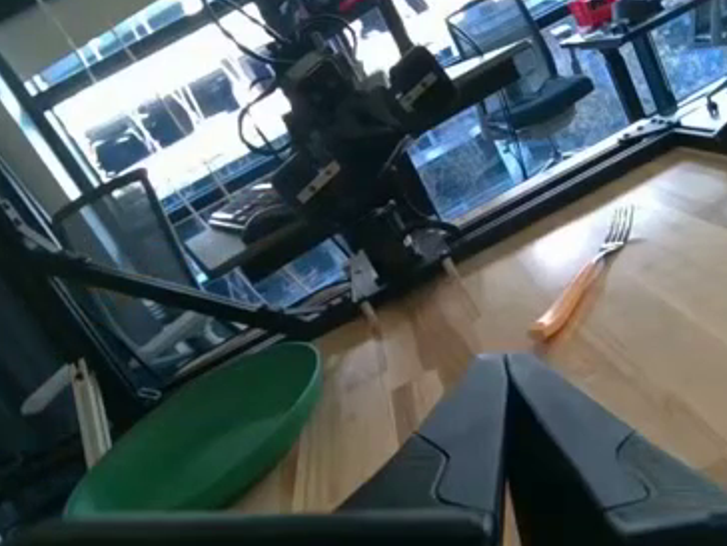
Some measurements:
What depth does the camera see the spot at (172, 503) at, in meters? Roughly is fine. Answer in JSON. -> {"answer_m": 0.60}
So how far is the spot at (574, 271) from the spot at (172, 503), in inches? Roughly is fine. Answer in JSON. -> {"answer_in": 16}
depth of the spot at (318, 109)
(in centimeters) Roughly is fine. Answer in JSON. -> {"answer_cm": 61}
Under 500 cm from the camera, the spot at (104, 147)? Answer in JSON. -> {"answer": true}
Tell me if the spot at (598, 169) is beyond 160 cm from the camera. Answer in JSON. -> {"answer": false}
